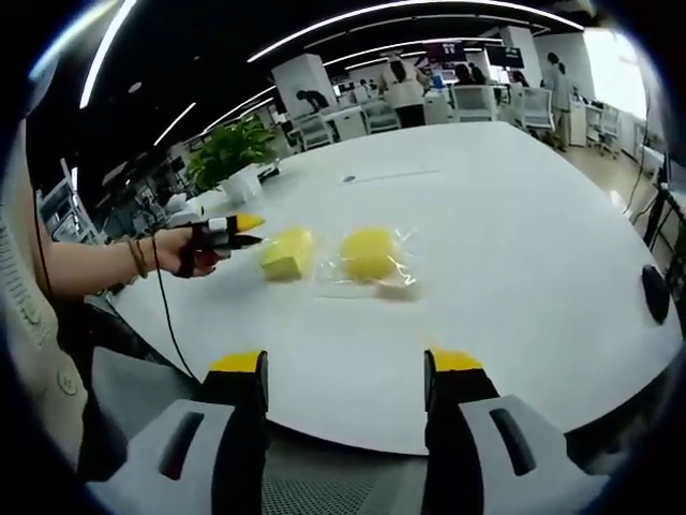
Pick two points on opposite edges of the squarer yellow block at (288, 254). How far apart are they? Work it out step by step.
Real size ~ 9.2 cm
Edges: (262, 254), (313, 254)
Size in the image = 313 - 262 = 51 px
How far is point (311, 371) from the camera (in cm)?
23.4
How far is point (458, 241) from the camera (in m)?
0.313
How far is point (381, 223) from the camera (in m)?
0.411
